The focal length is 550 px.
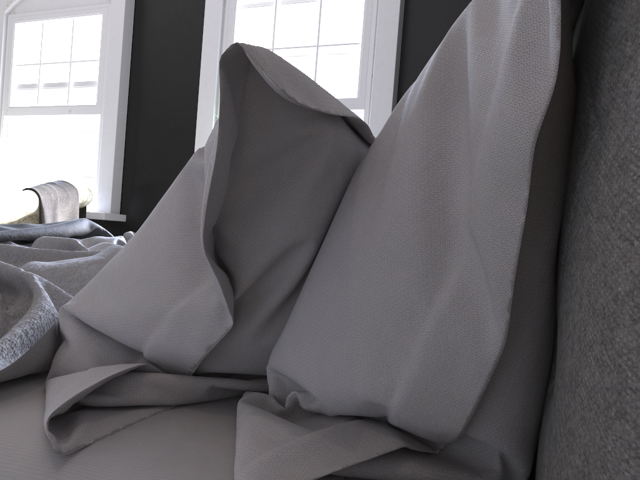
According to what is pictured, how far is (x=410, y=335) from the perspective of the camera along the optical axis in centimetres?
50

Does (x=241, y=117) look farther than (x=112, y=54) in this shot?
No

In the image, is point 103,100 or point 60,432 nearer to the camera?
point 60,432

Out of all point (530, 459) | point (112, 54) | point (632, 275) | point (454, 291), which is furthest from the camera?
point (112, 54)

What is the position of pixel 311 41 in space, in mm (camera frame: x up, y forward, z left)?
(1793, 4742, 72)

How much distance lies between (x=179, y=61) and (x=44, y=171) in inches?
77.4

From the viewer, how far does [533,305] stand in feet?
1.51

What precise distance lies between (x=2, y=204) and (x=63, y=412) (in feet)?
13.0

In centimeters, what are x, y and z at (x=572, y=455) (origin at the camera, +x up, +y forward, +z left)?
(-13, 36, -16)

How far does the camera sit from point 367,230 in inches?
21.6

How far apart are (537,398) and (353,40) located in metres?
4.51

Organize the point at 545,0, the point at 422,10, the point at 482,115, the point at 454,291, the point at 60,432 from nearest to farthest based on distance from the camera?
the point at 545,0
the point at 482,115
the point at 454,291
the point at 60,432
the point at 422,10

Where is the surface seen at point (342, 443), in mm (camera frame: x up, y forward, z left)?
(-175, 504, -21)

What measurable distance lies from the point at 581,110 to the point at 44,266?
1.08m

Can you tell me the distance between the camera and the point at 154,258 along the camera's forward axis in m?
0.69

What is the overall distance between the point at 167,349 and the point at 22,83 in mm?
6458

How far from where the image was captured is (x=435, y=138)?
0.50m

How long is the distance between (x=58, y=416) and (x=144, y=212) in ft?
16.8

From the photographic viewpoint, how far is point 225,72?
1.54 feet

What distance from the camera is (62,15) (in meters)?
5.77

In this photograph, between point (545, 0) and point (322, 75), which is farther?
point (322, 75)

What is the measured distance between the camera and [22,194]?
4.12m

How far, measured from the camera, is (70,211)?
4.48 metres
